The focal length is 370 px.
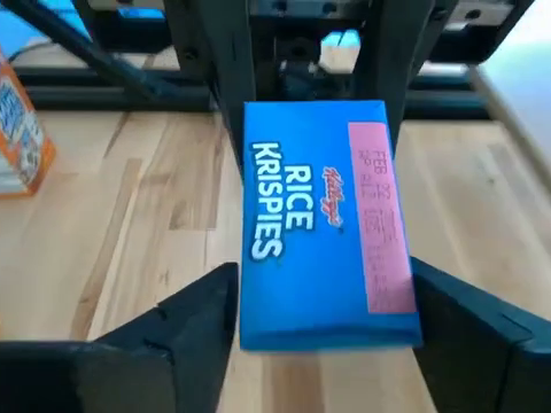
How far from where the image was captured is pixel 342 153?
4.12 inches

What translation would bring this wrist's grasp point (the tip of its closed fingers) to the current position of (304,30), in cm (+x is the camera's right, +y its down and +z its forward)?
(0.0, -9.5, 5.3)

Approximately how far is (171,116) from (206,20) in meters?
0.359

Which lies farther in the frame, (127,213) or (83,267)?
(127,213)

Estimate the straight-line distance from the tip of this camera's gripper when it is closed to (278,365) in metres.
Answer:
0.193

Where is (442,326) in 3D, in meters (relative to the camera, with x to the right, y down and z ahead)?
(0.035, 0.025, 0.077)

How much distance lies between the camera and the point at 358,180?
101 millimetres

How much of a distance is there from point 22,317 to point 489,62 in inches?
16.22

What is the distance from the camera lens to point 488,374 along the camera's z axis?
63 mm

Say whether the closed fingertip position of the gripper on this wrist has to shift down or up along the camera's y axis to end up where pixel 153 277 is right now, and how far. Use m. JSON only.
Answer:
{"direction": "down", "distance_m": 0.042}

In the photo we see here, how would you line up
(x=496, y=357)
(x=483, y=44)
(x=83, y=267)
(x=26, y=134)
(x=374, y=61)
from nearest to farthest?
(x=496, y=357), (x=374, y=61), (x=483, y=44), (x=83, y=267), (x=26, y=134)

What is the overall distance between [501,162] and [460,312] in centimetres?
42.7

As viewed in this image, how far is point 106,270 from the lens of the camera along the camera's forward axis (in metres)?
0.323

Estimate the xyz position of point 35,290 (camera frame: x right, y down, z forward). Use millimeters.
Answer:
(-198, 70, 309)

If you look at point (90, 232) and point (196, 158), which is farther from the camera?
point (196, 158)

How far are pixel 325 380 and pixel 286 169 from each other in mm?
217

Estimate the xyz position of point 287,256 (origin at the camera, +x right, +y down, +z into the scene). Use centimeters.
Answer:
(0.3, 1.2, 9.2)

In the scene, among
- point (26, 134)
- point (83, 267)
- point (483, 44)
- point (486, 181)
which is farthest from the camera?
point (486, 181)

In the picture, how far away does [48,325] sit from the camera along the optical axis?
290mm

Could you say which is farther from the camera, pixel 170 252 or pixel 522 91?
pixel 170 252

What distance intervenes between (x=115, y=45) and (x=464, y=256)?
1.062ft

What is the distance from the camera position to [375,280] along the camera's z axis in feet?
0.294

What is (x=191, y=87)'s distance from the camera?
0.469 m

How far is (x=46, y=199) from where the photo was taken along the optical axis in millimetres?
373

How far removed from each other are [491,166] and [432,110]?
103mm

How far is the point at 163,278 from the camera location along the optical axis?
0.319 meters

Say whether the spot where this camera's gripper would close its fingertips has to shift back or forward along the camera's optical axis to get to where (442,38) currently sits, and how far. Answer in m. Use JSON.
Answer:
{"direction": "forward", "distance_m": 0.064}
